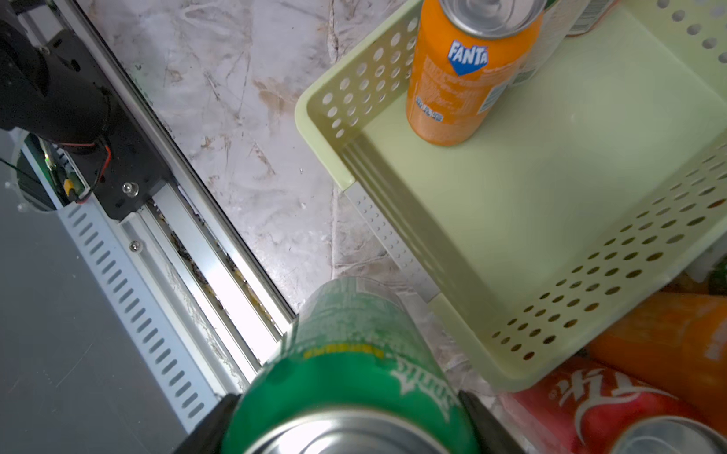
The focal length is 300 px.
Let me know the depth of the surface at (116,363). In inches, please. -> 10.3in
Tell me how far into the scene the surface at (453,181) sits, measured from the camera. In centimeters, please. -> 26.1cm
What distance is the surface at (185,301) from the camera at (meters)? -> 0.263m
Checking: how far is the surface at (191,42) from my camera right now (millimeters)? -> 304mm
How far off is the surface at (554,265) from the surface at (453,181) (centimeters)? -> 10.1cm
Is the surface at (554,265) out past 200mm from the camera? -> yep
